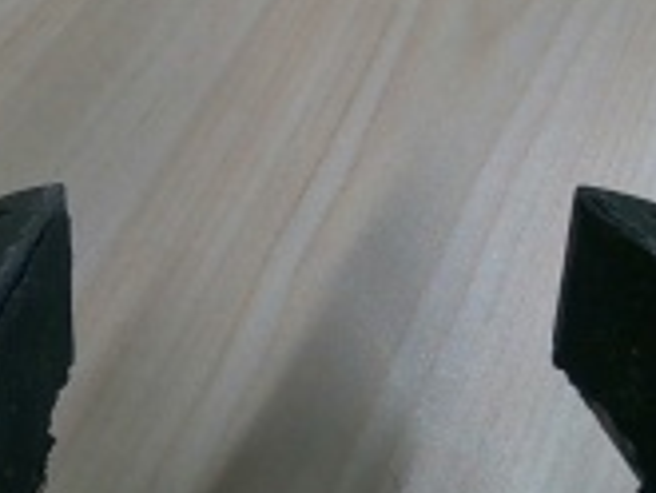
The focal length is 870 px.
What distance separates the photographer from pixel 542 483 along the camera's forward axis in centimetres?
13.6

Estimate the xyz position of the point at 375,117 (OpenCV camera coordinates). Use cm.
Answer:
(0.8, -2.2, 14.9)

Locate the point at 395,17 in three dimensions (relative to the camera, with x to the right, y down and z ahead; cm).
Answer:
(1.2, -4.2, 15.7)

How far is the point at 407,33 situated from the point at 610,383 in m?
0.08

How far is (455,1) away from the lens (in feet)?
0.53

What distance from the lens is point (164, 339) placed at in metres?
0.13

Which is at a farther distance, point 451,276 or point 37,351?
point 451,276

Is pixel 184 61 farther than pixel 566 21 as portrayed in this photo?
No

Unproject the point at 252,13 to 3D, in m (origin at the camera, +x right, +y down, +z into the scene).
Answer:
(-0.014, -0.041, 0.150)

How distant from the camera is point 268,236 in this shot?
0.14 metres

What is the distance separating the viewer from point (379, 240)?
142 millimetres

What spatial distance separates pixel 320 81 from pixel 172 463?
68mm

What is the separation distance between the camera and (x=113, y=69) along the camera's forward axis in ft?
0.46

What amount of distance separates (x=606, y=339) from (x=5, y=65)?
100mm

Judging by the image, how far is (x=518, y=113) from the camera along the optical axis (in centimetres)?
15.7

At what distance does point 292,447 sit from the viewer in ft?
0.42

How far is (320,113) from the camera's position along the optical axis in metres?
0.15

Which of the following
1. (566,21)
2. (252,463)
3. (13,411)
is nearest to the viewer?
(13,411)

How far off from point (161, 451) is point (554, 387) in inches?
2.45

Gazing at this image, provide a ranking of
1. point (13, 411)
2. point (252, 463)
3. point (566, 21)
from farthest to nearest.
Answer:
point (566, 21) > point (252, 463) > point (13, 411)

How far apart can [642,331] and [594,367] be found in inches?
0.40

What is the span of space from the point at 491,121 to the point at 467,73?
0.033ft

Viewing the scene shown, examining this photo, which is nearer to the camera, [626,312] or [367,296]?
[626,312]
